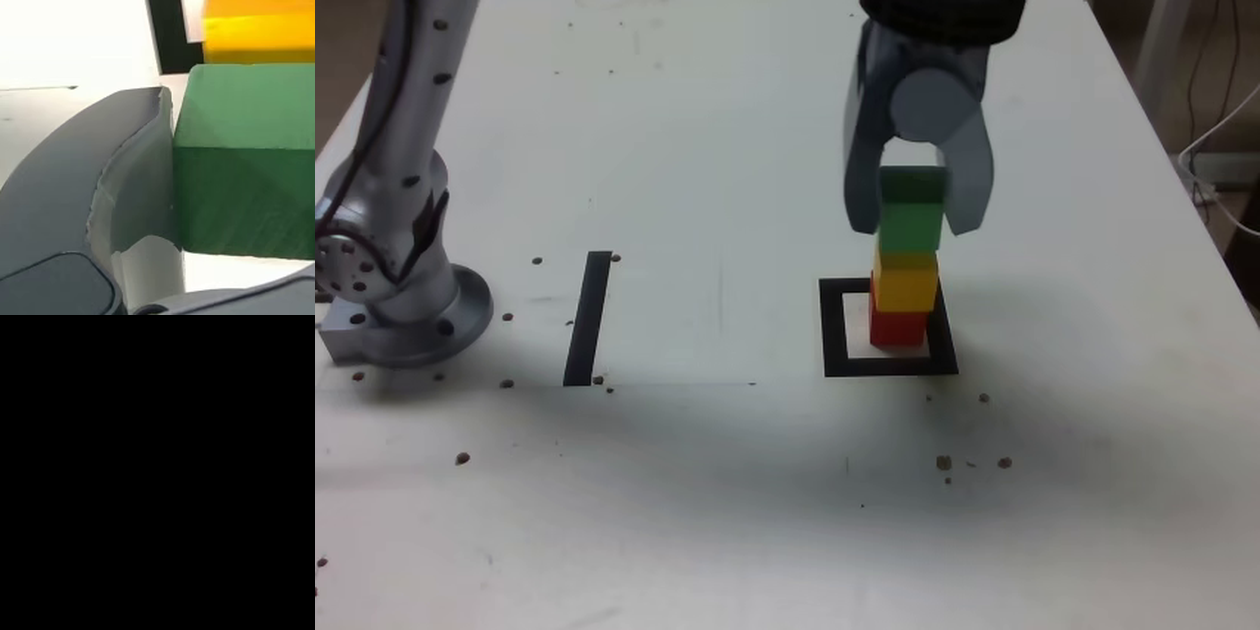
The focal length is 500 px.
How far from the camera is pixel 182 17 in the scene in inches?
9.83

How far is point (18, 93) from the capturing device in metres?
0.297

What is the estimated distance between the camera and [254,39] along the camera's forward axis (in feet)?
0.536

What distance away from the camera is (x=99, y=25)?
10.24 inches

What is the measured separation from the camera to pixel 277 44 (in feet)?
0.534

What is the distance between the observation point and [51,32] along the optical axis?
10.54 inches

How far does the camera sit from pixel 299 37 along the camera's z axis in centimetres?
16.0

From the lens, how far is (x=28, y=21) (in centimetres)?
26.5

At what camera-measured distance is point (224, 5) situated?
16.9cm
